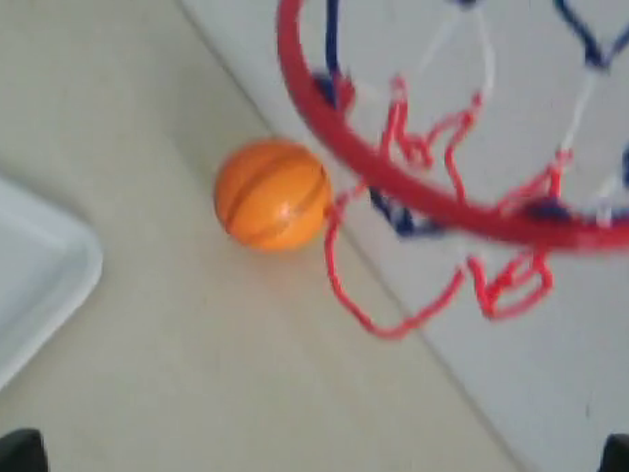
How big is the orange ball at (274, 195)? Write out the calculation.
Actual span ≈ 5.8 cm
Endpoints: (215, 195), (330, 195)
Span in pixels = 330 - 215 = 115 px
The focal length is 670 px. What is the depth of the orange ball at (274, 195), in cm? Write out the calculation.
Distance = focal length · actual span / span in pixels = 670 · 5.8 / 115 = 33.8 cm
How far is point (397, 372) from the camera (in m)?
0.337
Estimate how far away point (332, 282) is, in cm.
35.8
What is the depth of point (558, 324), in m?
0.267
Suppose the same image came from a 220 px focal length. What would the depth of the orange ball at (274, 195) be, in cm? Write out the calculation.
Distance = focal length · actual span / span in pixels = 220 · 5.8 / 115 = 11.1 cm
